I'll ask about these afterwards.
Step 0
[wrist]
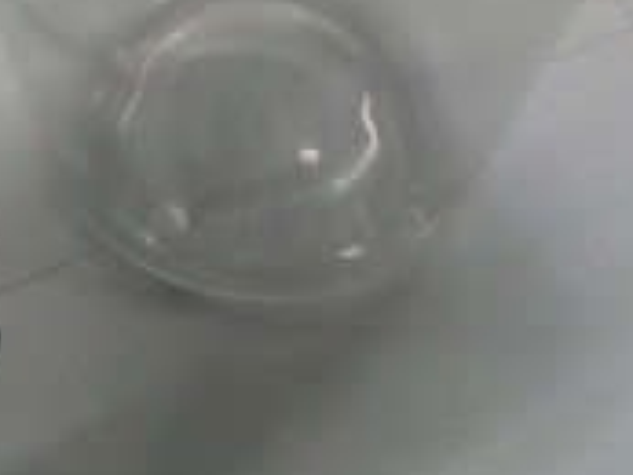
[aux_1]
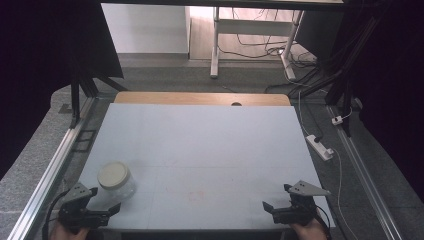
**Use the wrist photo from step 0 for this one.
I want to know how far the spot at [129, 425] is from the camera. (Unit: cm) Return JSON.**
{"result_cm": 13.3}

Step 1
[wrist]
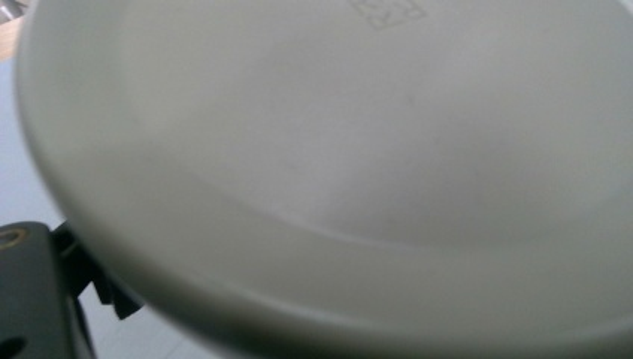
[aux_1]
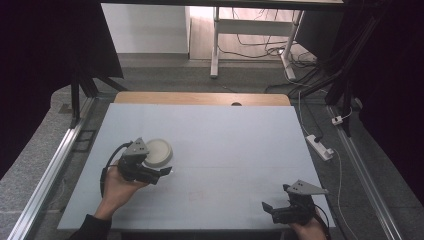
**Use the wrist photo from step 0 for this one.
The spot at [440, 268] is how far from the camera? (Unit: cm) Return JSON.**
{"result_cm": 15.3}

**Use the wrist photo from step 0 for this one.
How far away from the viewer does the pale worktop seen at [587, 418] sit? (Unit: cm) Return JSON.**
{"result_cm": 14.3}

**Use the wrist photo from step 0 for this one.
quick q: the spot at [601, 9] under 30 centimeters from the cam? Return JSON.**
{"result": true}

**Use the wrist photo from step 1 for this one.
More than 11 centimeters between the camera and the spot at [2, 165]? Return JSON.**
{"result": true}

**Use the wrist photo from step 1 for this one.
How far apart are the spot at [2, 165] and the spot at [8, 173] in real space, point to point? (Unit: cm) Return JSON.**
{"result_cm": 0.9}

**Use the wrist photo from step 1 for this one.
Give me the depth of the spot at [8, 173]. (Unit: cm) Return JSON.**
{"result_cm": 22.5}

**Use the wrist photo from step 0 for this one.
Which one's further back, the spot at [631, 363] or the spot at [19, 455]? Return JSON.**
{"result": "spot at [631, 363]"}

